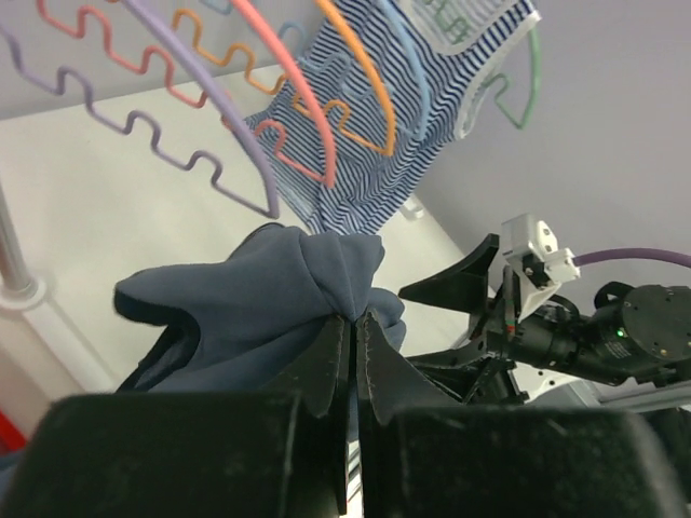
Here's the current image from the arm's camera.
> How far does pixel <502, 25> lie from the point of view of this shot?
50.9 centimetres
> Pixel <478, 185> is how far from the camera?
86.6 centimetres
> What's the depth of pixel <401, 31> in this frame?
60.6 centimetres
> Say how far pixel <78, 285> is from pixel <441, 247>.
65.8 centimetres
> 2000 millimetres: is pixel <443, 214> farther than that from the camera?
no
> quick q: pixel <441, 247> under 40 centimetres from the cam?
no
